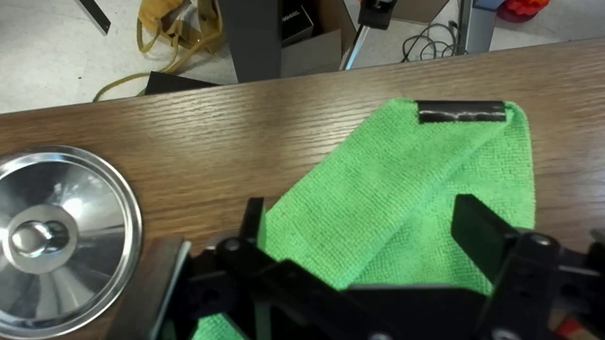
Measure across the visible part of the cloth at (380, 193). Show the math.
True size ≈ 13.7 cm
Edges: (288, 191), (534, 198)
Size in pixels = √((534 - 288)² + (198 - 191)²) = 246 px
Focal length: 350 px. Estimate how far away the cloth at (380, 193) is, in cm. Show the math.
Distance = focal length × true size / size in pixels = 350 × 13.7 / 246 = 19.5 cm
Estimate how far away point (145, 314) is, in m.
0.08
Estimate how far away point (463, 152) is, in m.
0.19
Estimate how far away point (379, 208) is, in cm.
18.7
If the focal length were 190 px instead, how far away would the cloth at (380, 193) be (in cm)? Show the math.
Distance = focal length × true size / size in pixels = 190 × 13.7 / 246 = 10.6 cm
